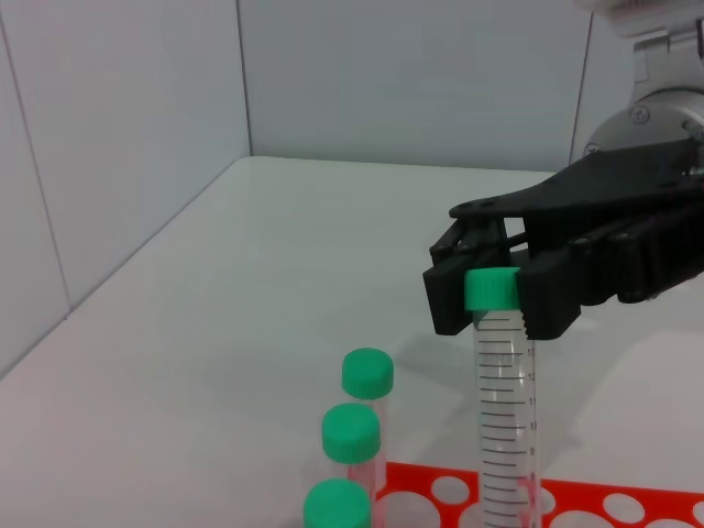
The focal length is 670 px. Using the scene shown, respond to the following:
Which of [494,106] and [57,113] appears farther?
[494,106]

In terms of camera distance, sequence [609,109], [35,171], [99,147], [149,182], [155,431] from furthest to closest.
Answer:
[609,109] > [149,182] > [99,147] > [35,171] > [155,431]

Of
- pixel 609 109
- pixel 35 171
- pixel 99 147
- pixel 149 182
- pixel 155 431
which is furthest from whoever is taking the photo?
pixel 609 109

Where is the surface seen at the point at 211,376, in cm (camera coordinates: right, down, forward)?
(-8.7, 7.2, 44.1)

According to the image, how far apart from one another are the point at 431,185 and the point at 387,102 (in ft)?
0.36

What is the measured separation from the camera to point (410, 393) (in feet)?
1.40

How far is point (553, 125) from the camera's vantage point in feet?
2.40

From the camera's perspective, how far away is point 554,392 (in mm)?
429

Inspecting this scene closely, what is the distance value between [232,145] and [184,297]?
0.28 meters

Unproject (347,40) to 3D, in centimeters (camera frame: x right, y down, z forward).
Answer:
(0.3, -24.4, 72.4)

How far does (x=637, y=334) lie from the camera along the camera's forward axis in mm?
483

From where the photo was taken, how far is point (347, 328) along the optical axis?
1.607ft

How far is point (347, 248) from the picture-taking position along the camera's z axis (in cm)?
59.9

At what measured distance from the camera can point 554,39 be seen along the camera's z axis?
2.255ft

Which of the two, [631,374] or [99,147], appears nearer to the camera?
[631,374]

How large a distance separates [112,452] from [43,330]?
13.9 centimetres

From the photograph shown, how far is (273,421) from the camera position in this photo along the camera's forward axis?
1.326ft

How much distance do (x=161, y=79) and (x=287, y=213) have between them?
6.64 inches

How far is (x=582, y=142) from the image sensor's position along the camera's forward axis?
0.73 metres

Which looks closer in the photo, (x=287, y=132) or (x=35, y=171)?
(x=35, y=171)

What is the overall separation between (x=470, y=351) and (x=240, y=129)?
0.43 m

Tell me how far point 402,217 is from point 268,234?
0.13m

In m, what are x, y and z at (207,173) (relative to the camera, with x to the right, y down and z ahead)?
(-0.144, -0.099, 0.705)
